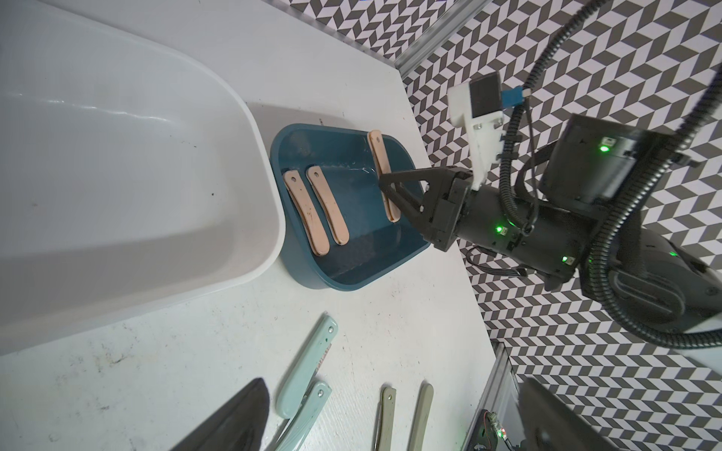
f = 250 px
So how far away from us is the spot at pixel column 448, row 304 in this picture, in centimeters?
53.1
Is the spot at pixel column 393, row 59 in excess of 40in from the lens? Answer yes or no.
no
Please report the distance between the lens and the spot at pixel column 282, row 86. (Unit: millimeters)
340
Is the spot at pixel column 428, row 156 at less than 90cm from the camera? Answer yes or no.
yes
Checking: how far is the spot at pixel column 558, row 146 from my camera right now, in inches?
7.9
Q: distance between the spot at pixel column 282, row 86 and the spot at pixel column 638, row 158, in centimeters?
38.2
